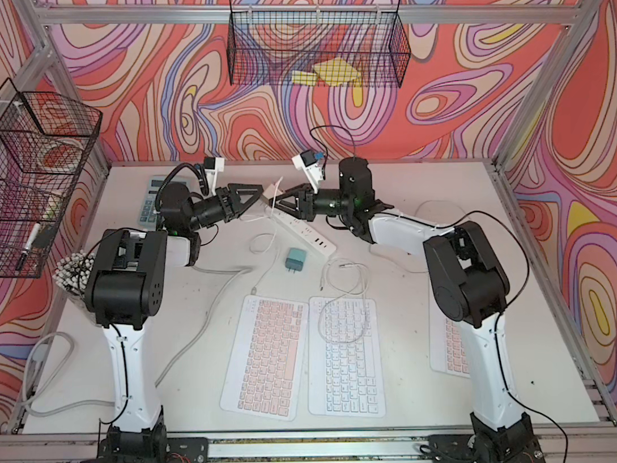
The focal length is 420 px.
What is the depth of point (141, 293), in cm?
57.1
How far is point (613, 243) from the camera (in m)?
0.839
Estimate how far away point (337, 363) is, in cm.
85.7
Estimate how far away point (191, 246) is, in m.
0.835
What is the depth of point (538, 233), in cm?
110.2
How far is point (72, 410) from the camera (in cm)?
81.0
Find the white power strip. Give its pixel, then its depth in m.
(292, 233), 1.056 m
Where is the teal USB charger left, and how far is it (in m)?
(295, 259), 0.999 m
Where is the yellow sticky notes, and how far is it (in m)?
(333, 71), 0.933 m
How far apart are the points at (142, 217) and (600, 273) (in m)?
1.069
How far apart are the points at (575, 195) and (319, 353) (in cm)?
68.6
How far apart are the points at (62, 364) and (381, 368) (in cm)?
64.1
